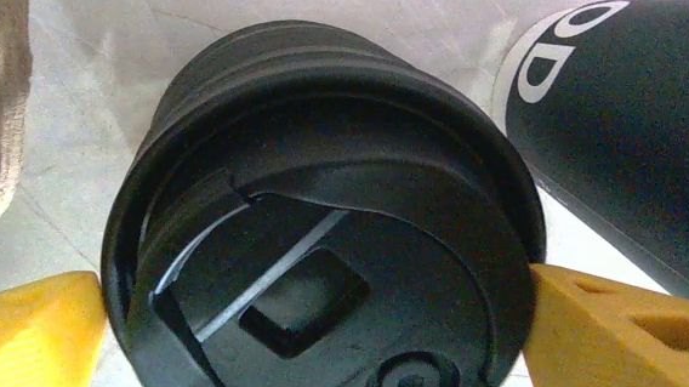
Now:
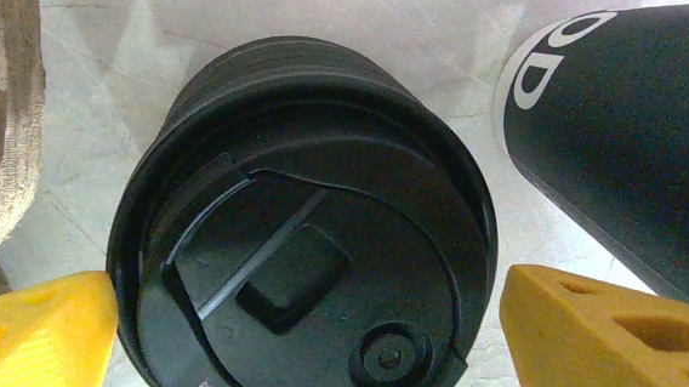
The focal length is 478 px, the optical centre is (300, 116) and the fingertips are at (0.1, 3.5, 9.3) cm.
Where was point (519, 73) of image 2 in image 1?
[524, 64]
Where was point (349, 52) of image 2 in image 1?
[355, 37]
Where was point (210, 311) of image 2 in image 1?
[210, 334]
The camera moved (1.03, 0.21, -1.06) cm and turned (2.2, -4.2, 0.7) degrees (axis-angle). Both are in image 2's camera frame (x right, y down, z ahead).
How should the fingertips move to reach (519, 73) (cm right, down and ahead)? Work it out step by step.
Match in image 1: (524, 64)
Lens distortion: small
Corrected for the turn = (524, 64) rotated by (-2.2, 4.2, -0.7) degrees = (567, 78)
Shift in x = 567 - 519 = 48 px
Pixels from centre = 567 - 300 = 267 px
Depth = (focal length * move right - pixels from centre * move ahead) / shift = (478 * 1.03 - 267 * (-1.06)) / 48 = (492.34 - (-283.02)) / 48 = 775.36 / 48 = 16.2 cm
Right of the camera = (x - centre x) * depth / focal length = (519 - 300) * 16.2 / 478 = 7.4 cm
Down from the camera = (y - centre y) * depth / focal length = (73 - 116) * 16.2 / 478 = -1.5 cm
From the fingertips = (right, down, depth) - fingertips = (7.4, -1.5, 16.2) - (0.1, 3.5, 9.3) = (7.3, -5.0, 6.9) cm
Would closing now pinch that exact spot? no
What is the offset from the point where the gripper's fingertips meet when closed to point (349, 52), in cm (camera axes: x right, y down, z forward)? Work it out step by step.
Match in image 1: (355, 37)
Lens distortion: small
Corrected for the turn = (355, 37) rotated by (-2.2, 4.2, -0.7) degrees = (390, 54)
Shift in x = 390 - 349 = 41 px
Pixels from centre = 390 - 300 = 90 px
Depth = (focal length * move right - pixels from centre * move ahead) / shift = (478 * 1.03 - 90 * (-1.06)) / 41 = (492.34 - (-95.4)) / 41 = 587.74 / 41 = 14.3 cm
Right of the camera = (x - centre x) * depth / focal length = (349 - 300) * 14.3 / 478 = 1.5 cm
Down from the camera = (y - centre y) * depth / focal length = (52 - 116) * 14.3 / 478 = -1.9 cm
From the fingertips = (right, down, depth) - fingertips = (1.5, -1.9, 14.3) - (0.1, 3.5, 9.3) = (1.4, -5.4, 5.0) cm
Would closing now pinch that exact spot? no
